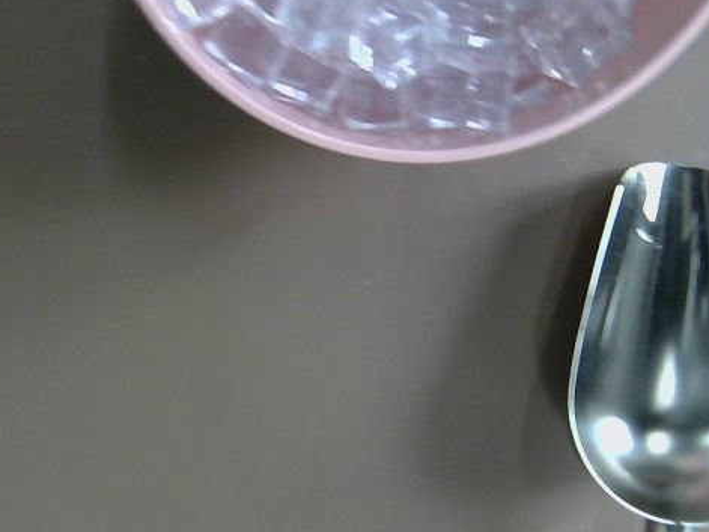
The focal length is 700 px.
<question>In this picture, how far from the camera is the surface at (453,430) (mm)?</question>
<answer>That's 326 millimeters.</answer>
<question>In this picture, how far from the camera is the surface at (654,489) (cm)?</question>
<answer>30.4 centimeters, roughly.</answer>
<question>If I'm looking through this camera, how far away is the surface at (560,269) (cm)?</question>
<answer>Close to 32.3 centimeters.</answer>
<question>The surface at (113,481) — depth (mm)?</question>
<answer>315 millimeters or so.</answer>
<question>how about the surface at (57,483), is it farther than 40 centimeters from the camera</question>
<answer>No</answer>
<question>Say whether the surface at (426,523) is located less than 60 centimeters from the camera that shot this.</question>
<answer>Yes</answer>
